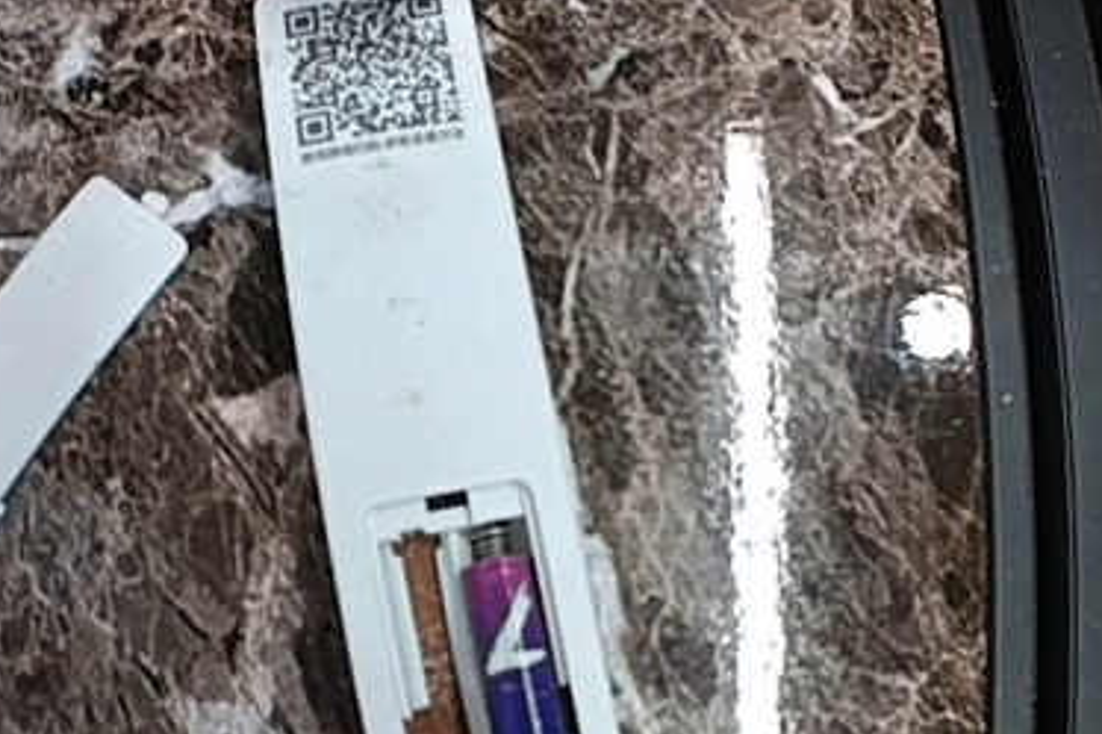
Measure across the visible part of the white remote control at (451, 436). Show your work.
Actual size: about 3.5 cm
Endpoints: (312, 463), (558, 417)
Size in pixels = sqrt((558 - 312)^2 + (463 - 417)^2) = 250 px
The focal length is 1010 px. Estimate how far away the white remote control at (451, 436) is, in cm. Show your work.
Distance = focal length * actual size / size in pixels = 1010 * 3.5 / 250 = 14.1 cm
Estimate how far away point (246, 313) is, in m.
0.16
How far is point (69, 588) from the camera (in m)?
0.15
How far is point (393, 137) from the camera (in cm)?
14.5
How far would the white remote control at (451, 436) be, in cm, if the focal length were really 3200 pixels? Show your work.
Distance = focal length * actual size / size in pixels = 3200 * 3.5 / 250 = 44.8 cm
